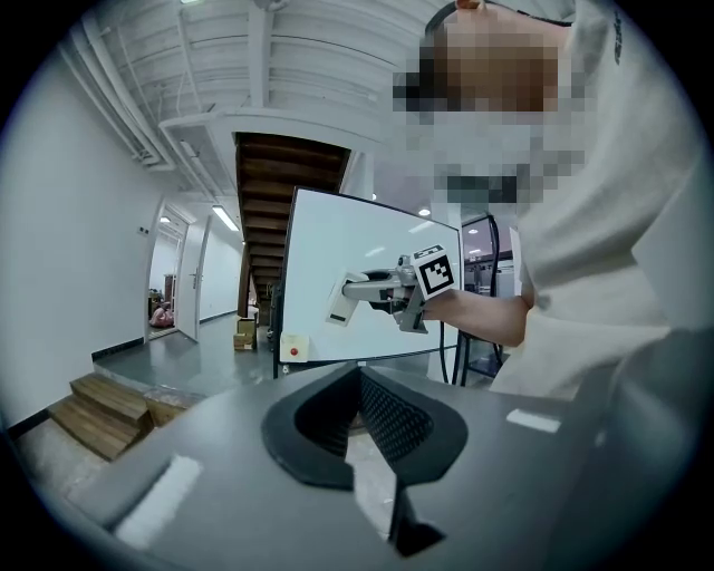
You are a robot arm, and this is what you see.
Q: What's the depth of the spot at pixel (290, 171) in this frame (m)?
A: 1.695 metres
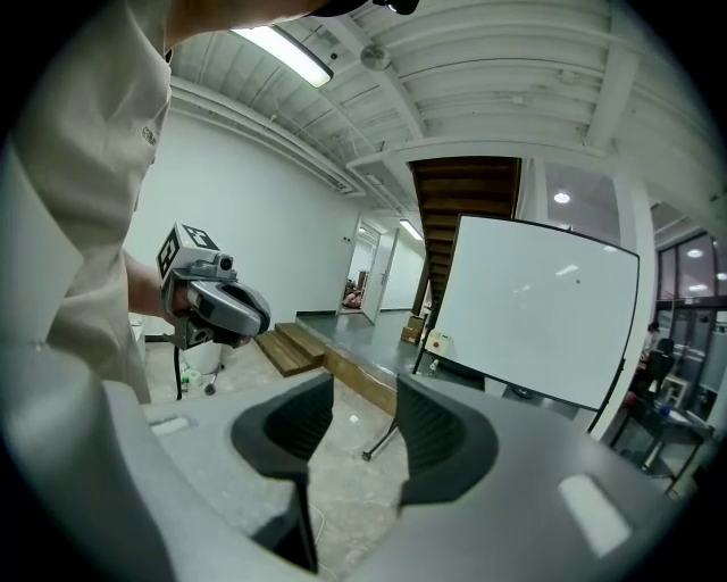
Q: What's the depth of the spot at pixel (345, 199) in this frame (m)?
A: 2.913 metres
